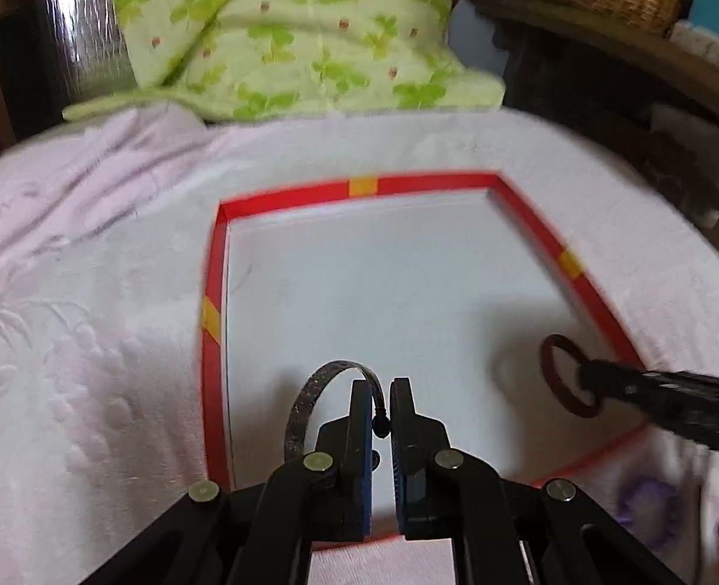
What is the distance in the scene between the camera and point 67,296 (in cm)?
25.8

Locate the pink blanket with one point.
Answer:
(48,392)

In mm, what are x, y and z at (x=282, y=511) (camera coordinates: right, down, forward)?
(-16, 43, 62)

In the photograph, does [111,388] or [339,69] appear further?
[339,69]

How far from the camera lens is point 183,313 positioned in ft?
0.807

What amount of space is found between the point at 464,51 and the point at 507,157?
2.087 feet

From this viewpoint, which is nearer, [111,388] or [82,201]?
[111,388]

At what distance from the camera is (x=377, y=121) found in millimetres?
497

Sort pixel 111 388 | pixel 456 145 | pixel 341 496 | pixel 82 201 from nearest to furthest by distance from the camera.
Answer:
pixel 341 496
pixel 111 388
pixel 82 201
pixel 456 145

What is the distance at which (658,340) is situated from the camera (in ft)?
0.777

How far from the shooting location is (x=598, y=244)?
31.7 cm

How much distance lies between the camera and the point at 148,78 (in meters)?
0.549

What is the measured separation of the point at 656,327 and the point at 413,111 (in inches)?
18.46

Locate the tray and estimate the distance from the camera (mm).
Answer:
(214, 267), 249 mm

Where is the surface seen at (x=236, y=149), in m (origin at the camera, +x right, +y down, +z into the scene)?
(-0.164, -0.188, 0.437)

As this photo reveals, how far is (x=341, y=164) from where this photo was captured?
39.9 cm

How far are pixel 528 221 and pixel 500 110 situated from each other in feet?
1.382

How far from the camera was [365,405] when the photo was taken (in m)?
0.105

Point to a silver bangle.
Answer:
[310, 398]

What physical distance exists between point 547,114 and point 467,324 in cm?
103.6
